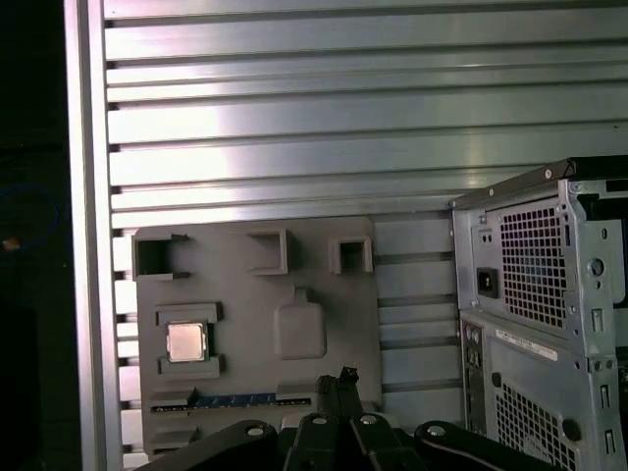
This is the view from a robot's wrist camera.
Need depth of the cpu near (185, 341) from the camera.
a. 34.1 centimeters b. 18.2 centimeters
-> a
Work out how far the spot at pixel (104, 263) is from the camera's viewpoint.
a. 36.2 centimeters b. 17.7 centimeters c. 25.3 centimeters d. 12.4 centimeters
-> a
Which one is farther, camera-wise: the spot at pixel (27, 287) or the spot at pixel (494, 182)?
a. the spot at pixel (27, 287) b. the spot at pixel (494, 182)
-> a
Compared with the spot at pixel (484, 427), is the spot at pixel (130, 72) farther from the camera?
a. Yes b. No
-> a
Can you tell how far the spot at pixel (494, 32) is from the camera?
a. 55.6 centimeters b. 37.4 centimeters c. 82.8 centimeters
-> b
How much distance separates the camera from the spot at pixel (78, 306)?
a. 35.9 centimeters b. 22.0 centimeters
-> a
